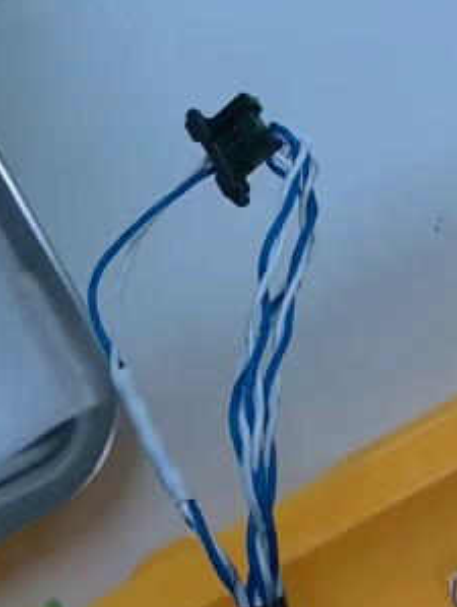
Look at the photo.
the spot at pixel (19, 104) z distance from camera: 29 cm
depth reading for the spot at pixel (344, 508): 21 cm
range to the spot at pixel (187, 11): 29 cm
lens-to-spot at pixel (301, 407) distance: 28 cm
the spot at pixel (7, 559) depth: 28 cm
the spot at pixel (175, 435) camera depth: 28 cm
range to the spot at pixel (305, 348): 28 cm
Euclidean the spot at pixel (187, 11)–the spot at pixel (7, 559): 20 cm
